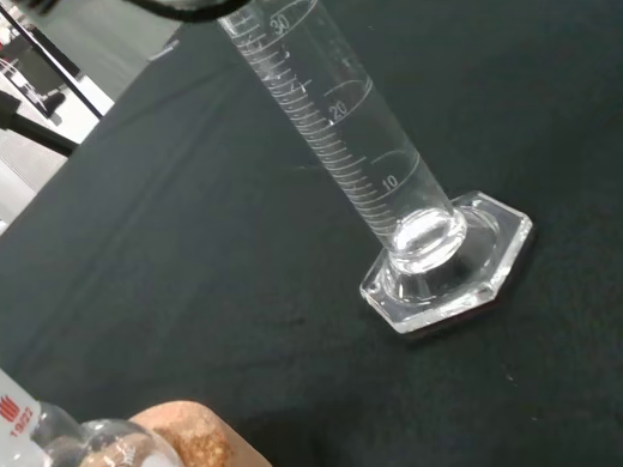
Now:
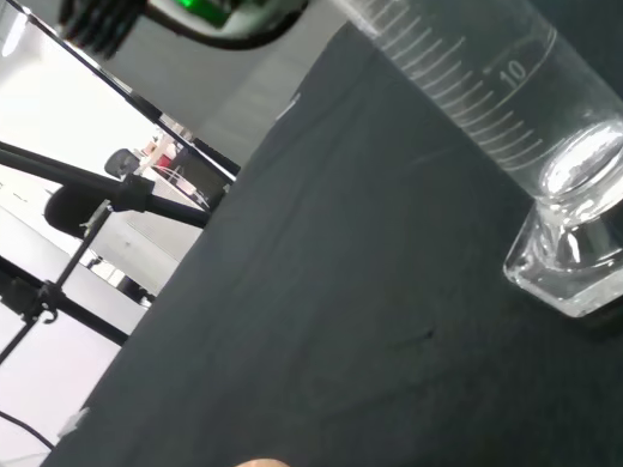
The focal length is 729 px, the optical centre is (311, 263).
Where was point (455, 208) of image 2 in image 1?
[326, 223]
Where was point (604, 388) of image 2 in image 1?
[410, 380]
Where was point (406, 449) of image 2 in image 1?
[277, 401]
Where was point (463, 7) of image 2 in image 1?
[368, 135]
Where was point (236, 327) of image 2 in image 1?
[119, 274]
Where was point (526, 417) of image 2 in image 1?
[361, 391]
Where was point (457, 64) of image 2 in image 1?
[358, 168]
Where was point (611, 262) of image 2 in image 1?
[428, 303]
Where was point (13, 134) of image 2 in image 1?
out of view
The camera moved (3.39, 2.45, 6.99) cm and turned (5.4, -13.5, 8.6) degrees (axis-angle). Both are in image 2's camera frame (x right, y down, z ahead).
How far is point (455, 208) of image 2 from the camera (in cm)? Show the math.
Same point in image 1: (326, 223)
Lens distortion: small
Corrected for the turn = (326, 223) rotated by (-5.4, 13.5, -8.6) degrees = (500, 277)
Parallax in y = 277 - 208 = 69 px
Pixels from centre = 277 - 263 = 14 px
Depth = (focal length * move down - pixels from centre * move ahead) / parallax = (729 * 2.45 - 14 * 6.99) / 69 = (1786.05 - 97.86) / 69 = 1688.19 / 69 = 24.5 cm
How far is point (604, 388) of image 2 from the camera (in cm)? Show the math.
Same point in image 1: (410, 380)
Lens distortion: small
Corrected for the turn = (410, 380) rotated by (-5.4, 13.5, -8.6) degrees = (622, 431)
Parallax in y = 431 - 388 = 43 px
Pixels from centre = 431 - 263 = 168 px
Depth = (focal length * move down - pixels from centre * move ahead) / parallax = (729 * 2.45 - 168 * 6.99) / 43 = (1786.05 - 1174.32) / 43 = 611.73 / 43 = 14.2 cm
